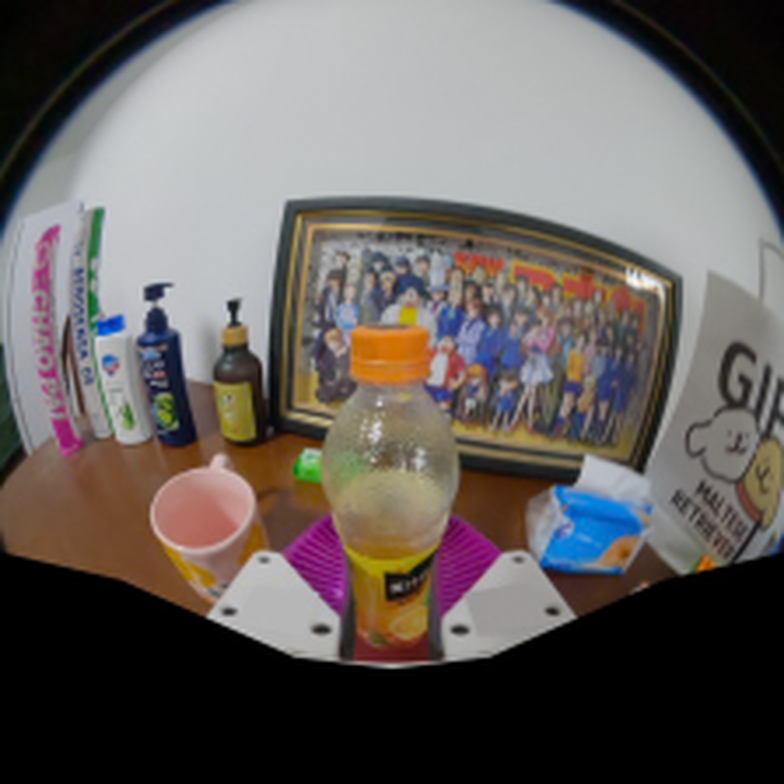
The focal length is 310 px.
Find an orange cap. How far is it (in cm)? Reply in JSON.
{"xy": [390, 355], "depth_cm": 8.6}
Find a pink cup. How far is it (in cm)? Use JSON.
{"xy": [204, 530], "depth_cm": 22.7}
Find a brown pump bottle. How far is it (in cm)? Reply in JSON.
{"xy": [239, 379], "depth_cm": 37.2}
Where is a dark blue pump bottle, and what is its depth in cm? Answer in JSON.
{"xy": [166, 372], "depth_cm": 33.4}
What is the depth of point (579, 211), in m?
0.350
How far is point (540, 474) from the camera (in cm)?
39.2
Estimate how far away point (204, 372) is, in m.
0.595
